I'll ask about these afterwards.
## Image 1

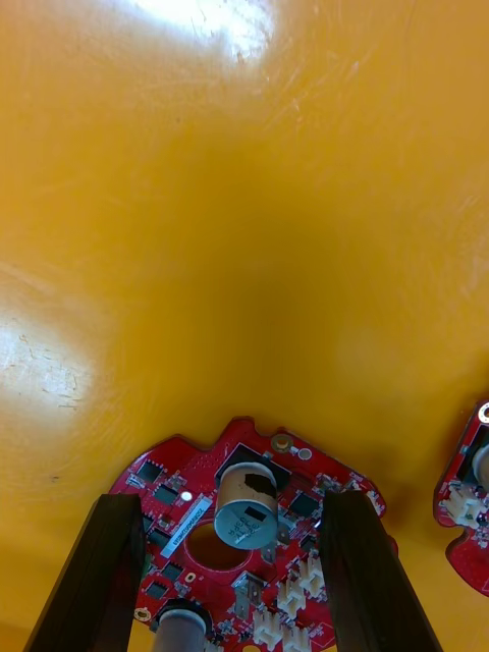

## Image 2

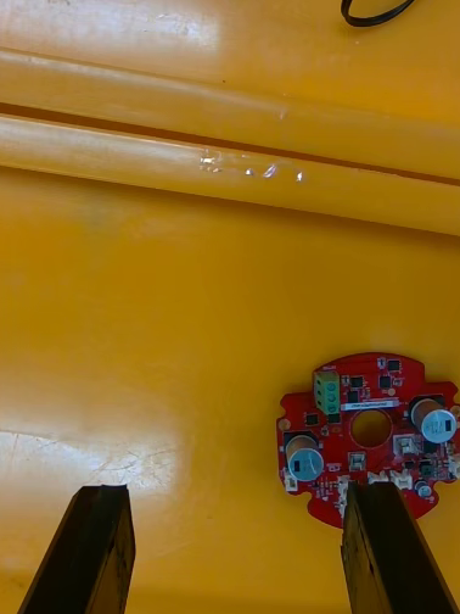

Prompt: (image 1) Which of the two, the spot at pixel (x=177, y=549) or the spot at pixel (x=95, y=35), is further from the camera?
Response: the spot at pixel (x=177, y=549)

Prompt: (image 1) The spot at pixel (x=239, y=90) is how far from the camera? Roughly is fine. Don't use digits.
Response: eighty-one millimetres

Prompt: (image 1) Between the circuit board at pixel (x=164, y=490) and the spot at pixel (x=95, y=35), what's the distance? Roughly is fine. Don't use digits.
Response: one hundred thirteen millimetres

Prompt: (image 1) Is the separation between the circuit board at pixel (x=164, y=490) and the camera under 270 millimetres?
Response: yes

